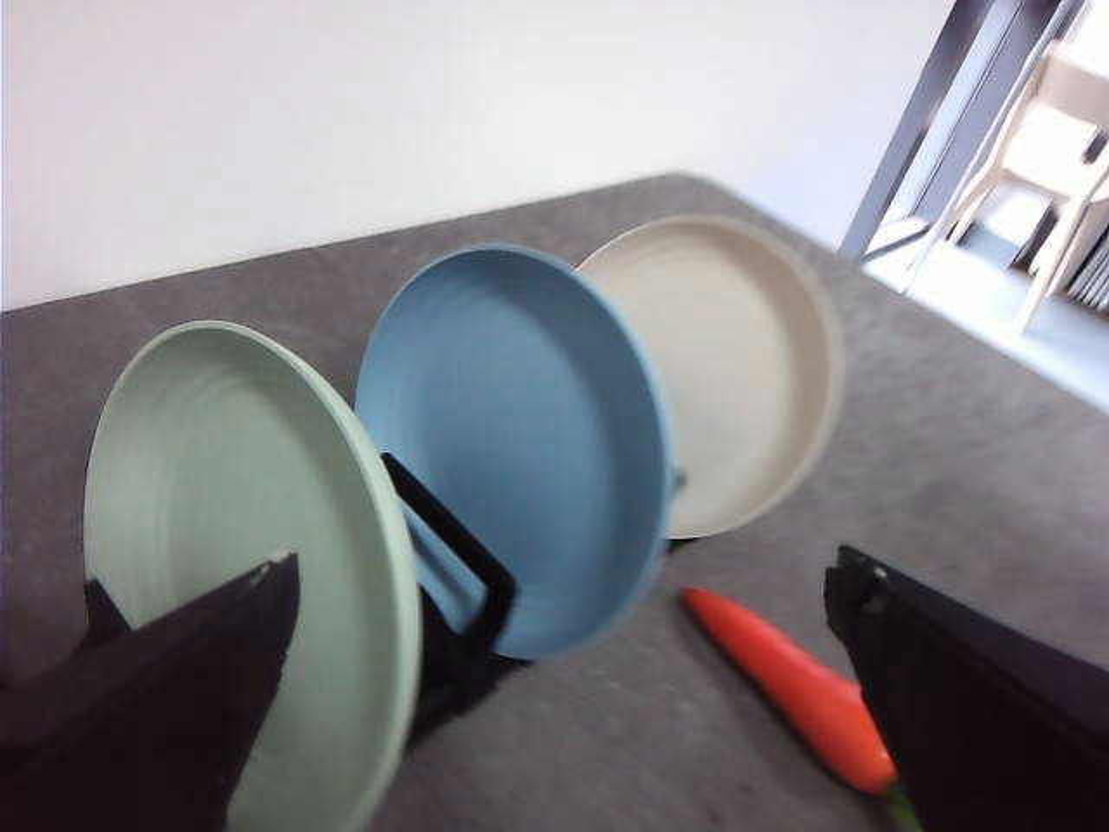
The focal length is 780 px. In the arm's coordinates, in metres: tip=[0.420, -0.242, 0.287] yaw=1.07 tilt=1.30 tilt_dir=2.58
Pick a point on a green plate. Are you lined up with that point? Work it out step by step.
Green plate: at (233, 460)
Spot straight below the gripper: below the image
Offset right in the image ≈ -0.114 m
Offset up in the image ≈ 0.161 m
Image right, in the arm's axes = (cos(yaw), sin(yaw)) = (cos(1.07), sin(1.07)) = (0.480, 0.877)
Image up, in the arm's axes = (-sin(yaw), cos(yaw)) = (-0.877, 0.480)
Move = offset right × image right + offset up × image up = -0.114 × (0.480, 0.877) + 0.161 × (-0.877, 0.480) = (-0.196, -0.023) m
Target = tip + move = (0.420, -0.242) + (-0.196, -0.023) = (0.224, -0.265) m
Length of the move = √((-0.196)² + (-0.023)²) = 0.197 m
Lined up (within 0.02 m)? 0.197 ≥ 0.02, so no
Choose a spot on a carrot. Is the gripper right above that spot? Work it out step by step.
Carrot: at (822, 702)
Spot straight below the gripper: below the image
Offset right in the image ≈ 0.185 m
Offset up in the image ≈ 0.156 m
Image right, in the arm's axes = (cos(yaw), sin(yaw)) = (cos(1.07), sin(1.07)) = (0.480, 0.877)
Image up, in the arm's axes = (-sin(yaw), cos(yaw)) = (-0.877, 0.480)
Move = offset right × image right + offset up × image up = 0.185 × (0.480, 0.877) + 0.156 × (-0.877, 0.480) = (-0.048, 0.237) m
Target = tip + move = (0.420, -0.242) + (-0.048, 0.237) = (0.372, -0.005) m
Length of the move = √((-0.048)² + 0.237²) = 0.242 m
Lined up (within 0.02 m)? 0.242 ≥ 0.02, so no
